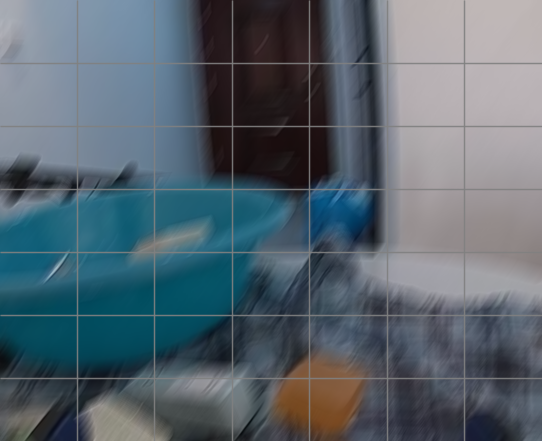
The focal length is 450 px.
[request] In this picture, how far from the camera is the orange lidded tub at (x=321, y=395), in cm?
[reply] 21.5
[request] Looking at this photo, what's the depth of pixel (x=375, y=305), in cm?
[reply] 35.6
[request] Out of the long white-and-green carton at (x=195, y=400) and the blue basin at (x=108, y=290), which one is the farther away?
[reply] blue basin
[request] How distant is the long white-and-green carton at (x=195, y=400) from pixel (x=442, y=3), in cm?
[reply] 155.3
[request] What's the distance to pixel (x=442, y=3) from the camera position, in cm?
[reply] 134.5
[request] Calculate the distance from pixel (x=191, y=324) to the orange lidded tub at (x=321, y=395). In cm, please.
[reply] 14.1
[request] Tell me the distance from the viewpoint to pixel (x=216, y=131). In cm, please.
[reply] 417.3
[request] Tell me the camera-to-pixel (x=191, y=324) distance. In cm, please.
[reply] 32.6
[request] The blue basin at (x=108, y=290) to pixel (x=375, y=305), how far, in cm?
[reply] 21.1
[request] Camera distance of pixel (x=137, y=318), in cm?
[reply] 29.1
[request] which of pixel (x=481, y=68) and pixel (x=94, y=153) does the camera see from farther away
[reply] pixel (x=94, y=153)
